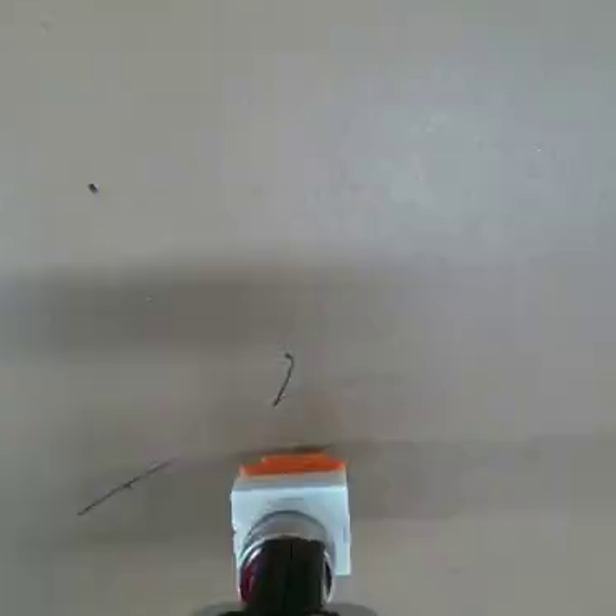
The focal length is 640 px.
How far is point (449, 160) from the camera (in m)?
0.225
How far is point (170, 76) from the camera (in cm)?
22.1
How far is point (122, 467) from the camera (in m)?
0.242
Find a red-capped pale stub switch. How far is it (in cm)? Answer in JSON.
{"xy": [306, 485], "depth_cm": 19.9}
